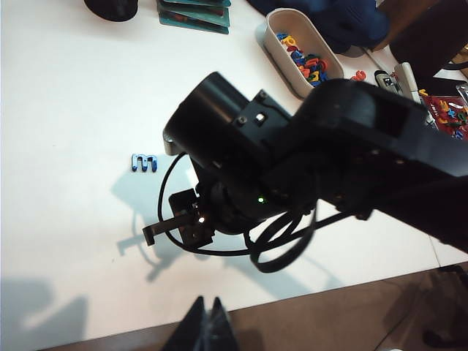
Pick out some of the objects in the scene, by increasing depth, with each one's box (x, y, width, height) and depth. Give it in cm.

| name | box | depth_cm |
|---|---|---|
| blue letter m | [132, 154, 25, 18] | 47.0 |
| teal card pack | [157, 0, 73, 34] | 60.9 |
| beige plastic container | [264, 8, 80, 90] | 67.8 |
| dark blue cloth | [248, 0, 141, 53] | 68.1 |
| black cylindrical object | [390, 0, 78, 77] | 75.1 |

